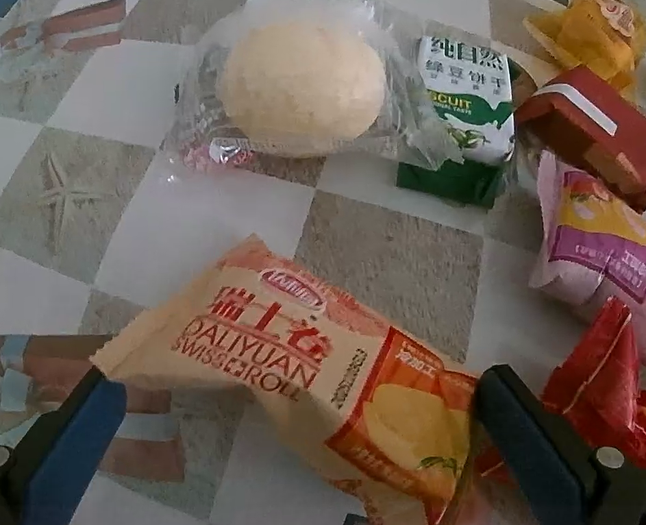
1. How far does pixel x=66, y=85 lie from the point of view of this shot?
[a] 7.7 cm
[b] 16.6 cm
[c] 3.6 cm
b
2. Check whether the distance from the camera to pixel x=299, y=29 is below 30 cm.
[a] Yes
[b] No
a
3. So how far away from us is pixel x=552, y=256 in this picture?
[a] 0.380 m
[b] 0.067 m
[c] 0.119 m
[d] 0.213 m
c
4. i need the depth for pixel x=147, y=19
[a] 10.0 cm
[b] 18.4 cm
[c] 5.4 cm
b
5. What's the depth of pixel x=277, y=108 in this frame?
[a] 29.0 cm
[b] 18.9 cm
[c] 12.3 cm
c
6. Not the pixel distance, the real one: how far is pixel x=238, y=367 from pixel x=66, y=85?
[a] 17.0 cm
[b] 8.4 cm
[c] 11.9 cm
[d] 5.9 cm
a
